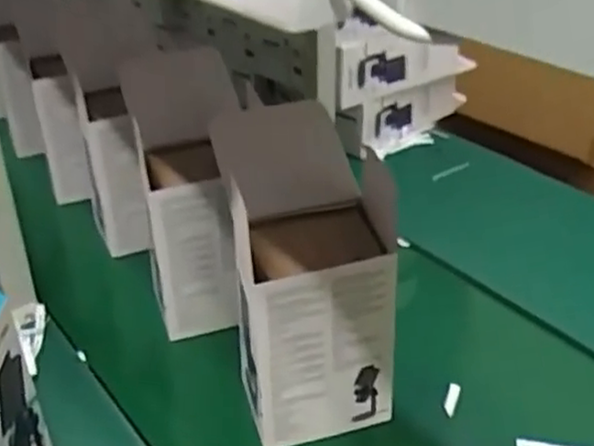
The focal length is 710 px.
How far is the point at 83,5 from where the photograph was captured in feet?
4.125

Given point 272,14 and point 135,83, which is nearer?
point 272,14

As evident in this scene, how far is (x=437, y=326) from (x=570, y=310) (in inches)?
21.50

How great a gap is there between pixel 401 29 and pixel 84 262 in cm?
114.3

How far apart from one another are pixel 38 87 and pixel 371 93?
0.579 meters

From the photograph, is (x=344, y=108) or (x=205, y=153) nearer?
(x=205, y=153)

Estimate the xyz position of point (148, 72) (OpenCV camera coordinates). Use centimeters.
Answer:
(-21.2, -21.4, 100.6)

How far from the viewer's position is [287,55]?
1.337m

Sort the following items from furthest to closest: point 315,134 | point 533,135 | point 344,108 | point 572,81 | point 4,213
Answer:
point 533,135 > point 572,81 > point 344,108 > point 4,213 > point 315,134

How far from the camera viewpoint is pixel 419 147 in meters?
1.410

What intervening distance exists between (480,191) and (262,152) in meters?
0.656

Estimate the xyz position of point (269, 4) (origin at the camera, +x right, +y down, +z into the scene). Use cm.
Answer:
(-1.1, -8.6, 27.5)

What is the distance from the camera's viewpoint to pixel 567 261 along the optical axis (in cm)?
143.8

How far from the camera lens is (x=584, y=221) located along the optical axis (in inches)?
53.51

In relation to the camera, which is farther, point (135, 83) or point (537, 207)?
point (537, 207)

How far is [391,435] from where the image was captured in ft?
2.688

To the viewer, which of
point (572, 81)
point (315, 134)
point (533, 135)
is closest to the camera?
point (315, 134)

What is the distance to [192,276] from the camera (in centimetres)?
91.0

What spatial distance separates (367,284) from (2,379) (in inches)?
13.74

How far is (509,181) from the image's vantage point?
4.399ft

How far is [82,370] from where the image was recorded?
36.11 inches

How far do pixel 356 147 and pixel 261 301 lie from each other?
0.700 m

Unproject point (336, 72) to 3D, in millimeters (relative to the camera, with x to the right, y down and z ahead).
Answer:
(71, -266, 1249)
